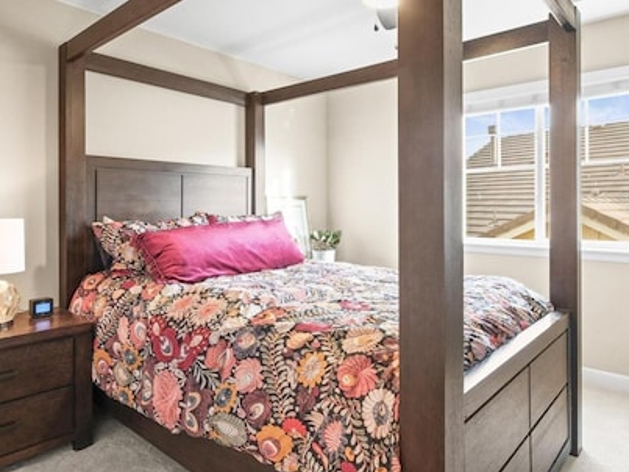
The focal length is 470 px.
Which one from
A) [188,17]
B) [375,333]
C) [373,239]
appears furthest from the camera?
[373,239]

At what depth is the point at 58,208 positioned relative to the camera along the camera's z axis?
271 cm

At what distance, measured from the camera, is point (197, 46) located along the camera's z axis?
11.7ft

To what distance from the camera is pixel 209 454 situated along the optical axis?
1943 mm

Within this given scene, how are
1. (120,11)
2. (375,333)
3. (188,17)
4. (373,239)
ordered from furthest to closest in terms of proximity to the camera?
(373,239) > (188,17) > (120,11) > (375,333)

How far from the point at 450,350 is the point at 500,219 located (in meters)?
3.12

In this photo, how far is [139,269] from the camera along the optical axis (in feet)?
8.50

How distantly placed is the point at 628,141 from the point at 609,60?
571mm

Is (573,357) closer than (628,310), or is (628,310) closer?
(573,357)

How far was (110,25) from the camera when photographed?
87.6 inches

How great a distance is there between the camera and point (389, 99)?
14.7ft

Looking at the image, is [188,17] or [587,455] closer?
[587,455]

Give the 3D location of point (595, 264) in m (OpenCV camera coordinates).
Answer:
(1.94, 0.19, 3.59)

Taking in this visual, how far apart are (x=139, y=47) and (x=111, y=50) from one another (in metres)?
0.22

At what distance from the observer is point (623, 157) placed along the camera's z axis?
3.51 m

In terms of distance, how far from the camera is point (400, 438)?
1322mm

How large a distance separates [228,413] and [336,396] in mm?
484

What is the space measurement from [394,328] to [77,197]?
2068mm

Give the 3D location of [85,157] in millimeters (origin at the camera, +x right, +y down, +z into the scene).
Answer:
(-1412, -484, 2745)

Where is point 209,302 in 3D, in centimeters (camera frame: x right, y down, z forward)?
(-45, 28, 201)

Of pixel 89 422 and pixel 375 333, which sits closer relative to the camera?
pixel 375 333

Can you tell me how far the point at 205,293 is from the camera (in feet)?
6.96

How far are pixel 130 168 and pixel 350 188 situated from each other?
7.82 feet
